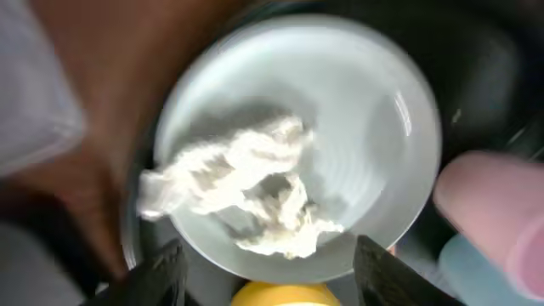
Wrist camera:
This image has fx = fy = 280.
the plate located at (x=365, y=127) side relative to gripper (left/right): Right
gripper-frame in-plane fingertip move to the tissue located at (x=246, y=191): Left by 1.9 cm, down by 4.8 cm
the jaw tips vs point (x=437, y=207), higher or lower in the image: Lower
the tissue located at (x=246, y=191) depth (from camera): 21.4 cm
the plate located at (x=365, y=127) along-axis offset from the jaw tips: 12.4 cm
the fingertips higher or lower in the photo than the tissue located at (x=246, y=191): Lower
